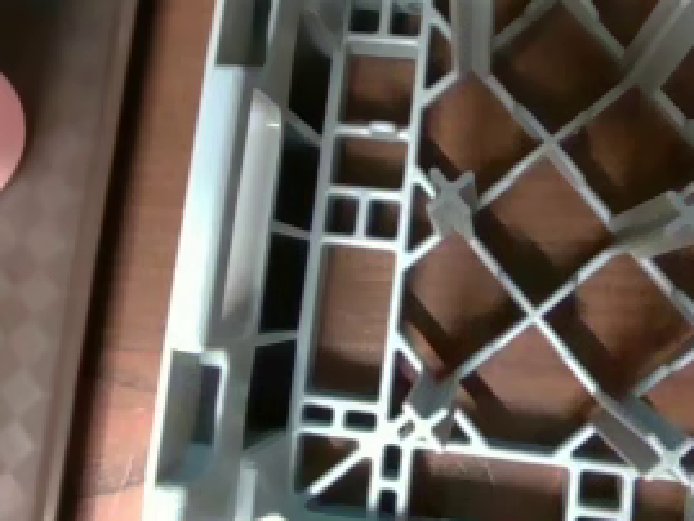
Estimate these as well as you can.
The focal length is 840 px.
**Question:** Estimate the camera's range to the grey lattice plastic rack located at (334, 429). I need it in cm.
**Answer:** Approximately 26.9 cm.

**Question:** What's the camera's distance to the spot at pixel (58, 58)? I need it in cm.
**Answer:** 30.2 cm or so.

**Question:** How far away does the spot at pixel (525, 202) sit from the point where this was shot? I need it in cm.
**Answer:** Depth: 27.9 cm.

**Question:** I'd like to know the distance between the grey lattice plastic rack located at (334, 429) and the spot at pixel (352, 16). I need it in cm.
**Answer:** About 13.6 cm apart.

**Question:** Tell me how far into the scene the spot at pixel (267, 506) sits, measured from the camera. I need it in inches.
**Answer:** It's roughly 9.7 in from the lens.

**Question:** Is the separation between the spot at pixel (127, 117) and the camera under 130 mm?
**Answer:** No

